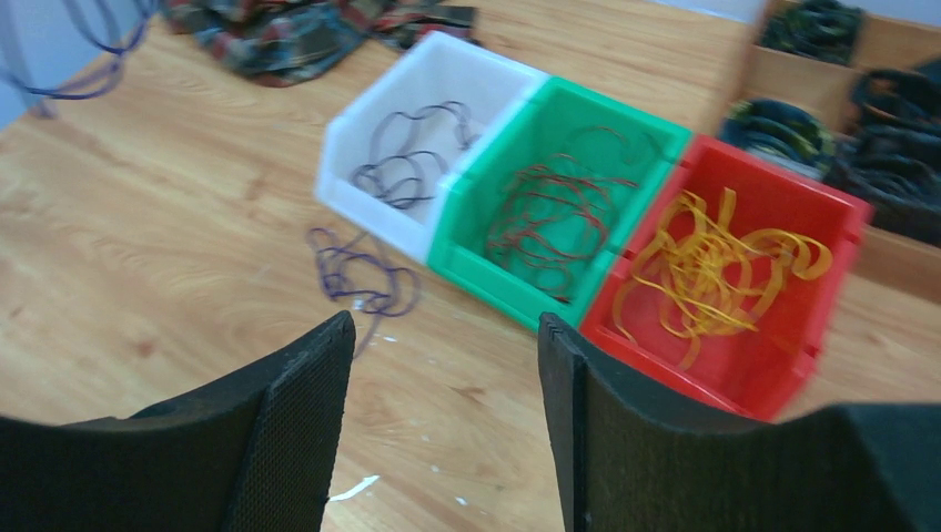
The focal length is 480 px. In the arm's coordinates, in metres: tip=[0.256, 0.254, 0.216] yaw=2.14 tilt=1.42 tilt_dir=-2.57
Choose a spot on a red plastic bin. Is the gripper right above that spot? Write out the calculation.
Red plastic bin: pixel (752, 366)
Where the gripper would land: (478, 451)
Gap right in the image ≈ 0.186 m
Gap up in the image ≈ 0.047 m
Image right, in the arm's axes = (cos(yaw), sin(yaw)) = (cos(2.14), sin(2.14)) = (-0.539, 0.842)
Image up, in the arm's axes = (-sin(yaw), cos(yaw)) = (-0.842, -0.539)
Move = gap right · image right + gap up · image up = 0.186 · (-0.539, 0.842) + 0.047 · (-0.842, -0.539) = (-0.140, 0.131) m
Goal = tip + move = (0.256, 0.254) + (-0.140, 0.131) = (0.116, 0.385) m
Length of the move = √((-0.140)² + 0.131²) = 0.192 m
Lined up (within 0.02 m)? 0.192 ≥ 0.02, so no
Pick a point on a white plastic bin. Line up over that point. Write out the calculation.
White plastic bin: pixel (445, 71)
Where the gripper would land: (478, 451)
Gap right in the image ≈ -0.024 m
Gap up in the image ≈ 0.324 m
Image right, in the arm's axes = (cos(yaw), sin(yaw)) = (cos(2.14), sin(2.14)) = (-0.539, 0.842)
Image up, in the arm's axes = (-sin(yaw), cos(yaw)) = (-0.842, -0.539)
Move = gap right · image right + gap up · image up = -0.024 · (-0.539, 0.842) + 0.324 · (-0.842, -0.539) = (-0.260, -0.195) m
Goal = tip + move = (0.256, 0.254) + (-0.260, -0.195) = (-0.004, 0.059) m
Length of the move = √((-0.260)² + (-0.195)²) = 0.325 m
Lined up before moving (within 0.02 m)? 0.325 ≥ 0.02, so no
